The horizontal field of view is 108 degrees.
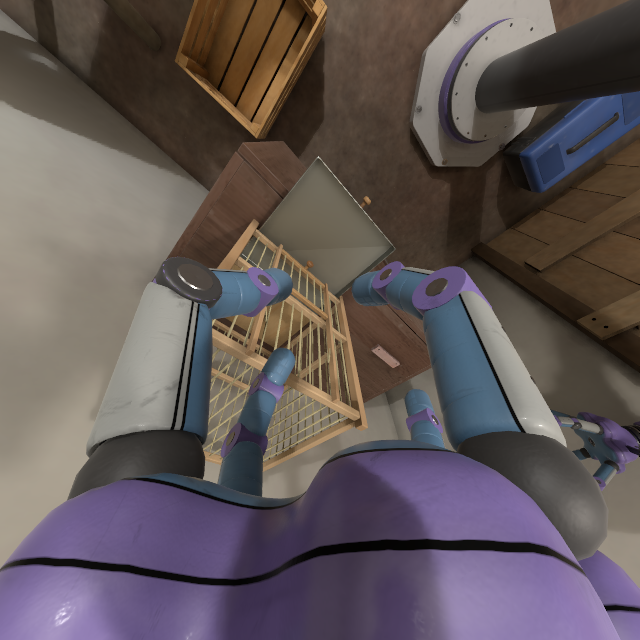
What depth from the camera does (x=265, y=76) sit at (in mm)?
899

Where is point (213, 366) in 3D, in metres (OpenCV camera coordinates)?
(-0.273, 0.119, 0.591)

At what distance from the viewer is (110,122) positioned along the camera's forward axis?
0.88m

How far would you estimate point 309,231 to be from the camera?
1.601 ft

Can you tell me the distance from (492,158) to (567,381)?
102.3 centimetres

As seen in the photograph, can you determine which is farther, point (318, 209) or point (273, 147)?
point (273, 147)

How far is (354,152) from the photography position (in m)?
1.06

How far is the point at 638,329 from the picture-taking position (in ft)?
2.37

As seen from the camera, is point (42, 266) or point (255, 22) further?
point (255, 22)

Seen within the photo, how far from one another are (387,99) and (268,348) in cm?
112.3

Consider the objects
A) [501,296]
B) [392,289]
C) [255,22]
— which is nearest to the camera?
[392,289]

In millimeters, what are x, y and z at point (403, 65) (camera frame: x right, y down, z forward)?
(326, -993, 900)

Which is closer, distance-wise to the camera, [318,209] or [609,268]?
[318,209]

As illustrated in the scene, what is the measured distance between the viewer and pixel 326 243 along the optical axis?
505 millimetres

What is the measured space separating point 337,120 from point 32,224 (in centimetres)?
107.5

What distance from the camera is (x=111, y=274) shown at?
53.6 cm

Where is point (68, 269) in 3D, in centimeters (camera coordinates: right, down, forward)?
(-51.8, -10.4, 47.5)

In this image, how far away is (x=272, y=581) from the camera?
1.16 inches

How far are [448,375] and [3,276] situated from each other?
2.203ft

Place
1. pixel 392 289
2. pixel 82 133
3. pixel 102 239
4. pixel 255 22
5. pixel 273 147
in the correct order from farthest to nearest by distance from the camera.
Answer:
pixel 255 22 > pixel 82 133 > pixel 273 147 > pixel 102 239 > pixel 392 289

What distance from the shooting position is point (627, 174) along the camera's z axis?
3.286ft

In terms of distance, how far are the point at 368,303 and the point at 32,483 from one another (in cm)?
48.4

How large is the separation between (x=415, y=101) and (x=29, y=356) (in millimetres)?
1398
